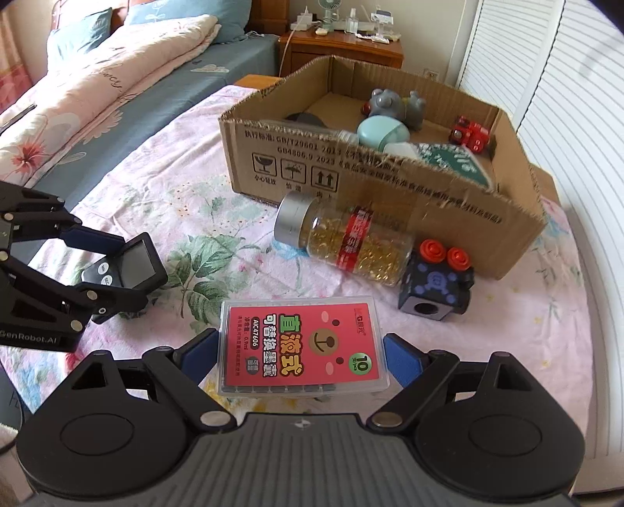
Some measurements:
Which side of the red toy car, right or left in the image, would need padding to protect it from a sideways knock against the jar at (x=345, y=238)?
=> left
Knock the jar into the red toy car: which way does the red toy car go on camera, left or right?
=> right
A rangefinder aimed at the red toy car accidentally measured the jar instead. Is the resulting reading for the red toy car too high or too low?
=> too low
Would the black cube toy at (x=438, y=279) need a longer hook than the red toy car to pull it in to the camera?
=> no
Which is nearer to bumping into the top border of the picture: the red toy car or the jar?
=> the red toy car
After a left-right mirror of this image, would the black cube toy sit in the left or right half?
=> left
